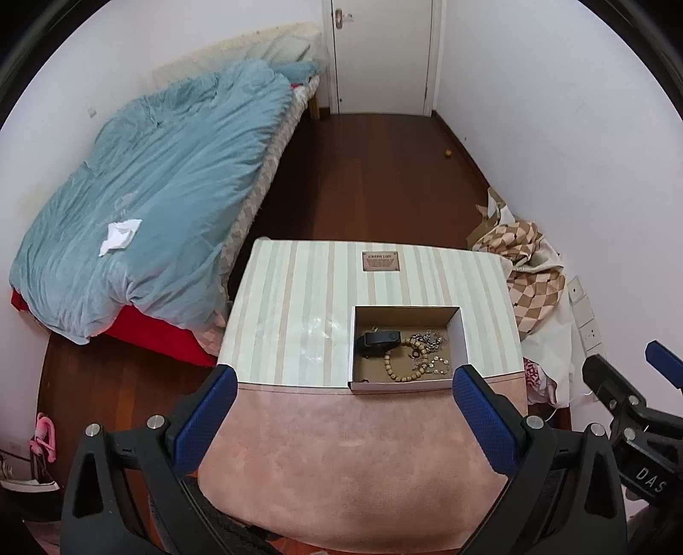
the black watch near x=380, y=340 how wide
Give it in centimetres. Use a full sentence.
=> The width of the black watch near x=380, y=340 is 7.3 cm.
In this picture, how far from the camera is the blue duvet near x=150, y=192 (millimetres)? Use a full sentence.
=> Measured from the camera, the blue duvet near x=150, y=192 is 535 mm away.
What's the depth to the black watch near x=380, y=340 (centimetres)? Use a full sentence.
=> Seen from the camera, the black watch near x=380, y=340 lies at a depth of 39.2 cm.
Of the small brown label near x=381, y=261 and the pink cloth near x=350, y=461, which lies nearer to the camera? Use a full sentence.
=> In the comparison between the small brown label near x=381, y=261 and the pink cloth near x=350, y=461, the closer to the camera is the pink cloth.
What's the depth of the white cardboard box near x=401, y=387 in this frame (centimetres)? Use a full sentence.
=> Measured from the camera, the white cardboard box near x=401, y=387 is 36.8 cm away.
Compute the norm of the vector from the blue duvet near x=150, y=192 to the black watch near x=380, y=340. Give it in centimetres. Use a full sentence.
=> Between the blue duvet near x=150, y=192 and the black watch near x=380, y=340, the distance is 69.3 cm.
